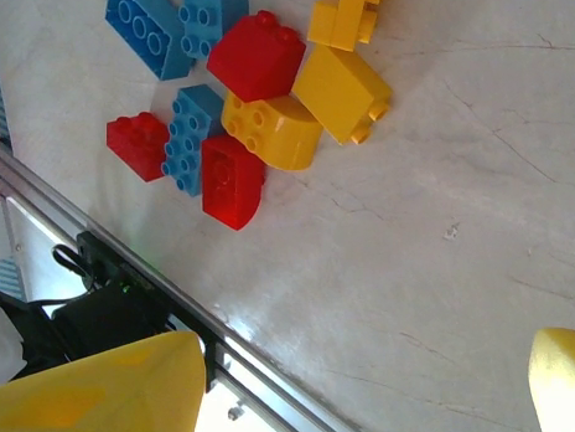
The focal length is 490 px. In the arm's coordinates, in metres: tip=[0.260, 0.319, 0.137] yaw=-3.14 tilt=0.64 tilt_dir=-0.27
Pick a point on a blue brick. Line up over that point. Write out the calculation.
Blue brick: pixel (141, 14)
Going straight down, the gripper lands at: (549, 181)
Gap right in the picture ≈ -0.236 m
Gap up in the picture ≈ 0.067 m
Picture right, in the arm's axes = (cos(yaw), sin(yaw)) = (cos(-3.14), sin(-3.14)) = (-1.000, -0.002)
Picture up, in the arm's axes = (-sin(yaw), cos(yaw)) = (0.002, -1.000)
Move = gap right × picture right + gap up × picture up = -0.236 × (-1.000, -0.002) + 0.067 × (0.002, -1.000) = (0.236, -0.067) m
Goal = tip + move = (0.260, 0.319) + (0.236, -0.067) = (0.496, 0.252) m
Length of the move = √(0.236² + (-0.067)²) = 0.245 m
Lined up to begin with (within 0.02 m)? 0.245 ≥ 0.02, so no
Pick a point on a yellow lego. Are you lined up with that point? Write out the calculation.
Yellow lego: pixel (336, 86)
Going straight down, the gripper lands at: (549, 181)
Gap right in the picture ≈ -0.093 m
Gap up in the picture ≈ 0.033 m
Picture right, in the arm's axes = (cos(yaw), sin(yaw)) = (cos(-3.14), sin(-3.14)) = (-1.000, -0.002)
Picture up, in the arm's axes = (-sin(yaw), cos(yaw)) = (0.002, -1.000)
Move = gap right × picture right + gap up × picture up = -0.093 × (-1.000, -0.002) + 0.033 × (0.002, -1.000) = (0.093, -0.033) m
Goal = tip + move = (0.260, 0.319) + (0.093, -0.033) = (0.353, 0.286) m
Length of the move = √(0.093² + (-0.033)²) = 0.099 m
Lined up (within 0.02 m)? 0.099 ≥ 0.02, so no
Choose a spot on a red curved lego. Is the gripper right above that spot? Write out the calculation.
Red curved lego: pixel (257, 58)
Going straight down, the gripper lands at: (549, 181)
Gap right in the picture ≈ -0.134 m
Gap up in the picture ≈ 0.045 m
Picture right, in the arm's axes = (cos(yaw), sin(yaw)) = (cos(-3.14), sin(-3.14)) = (-1.000, -0.002)
Picture up, in the arm's axes = (-sin(yaw), cos(yaw)) = (0.002, -1.000)
Move = gap right × picture right + gap up × picture up = -0.134 × (-1.000, -0.002) + 0.045 × (0.002, -1.000) = (0.134, -0.045) m
Goal = tip + move = (0.260, 0.319) + (0.134, -0.045) = (0.394, 0.274) m
Length of the move = √(0.134² + (-0.045)²) = 0.141 m
Lined up (within 0.02 m)? 0.141 ≥ 0.02, so no
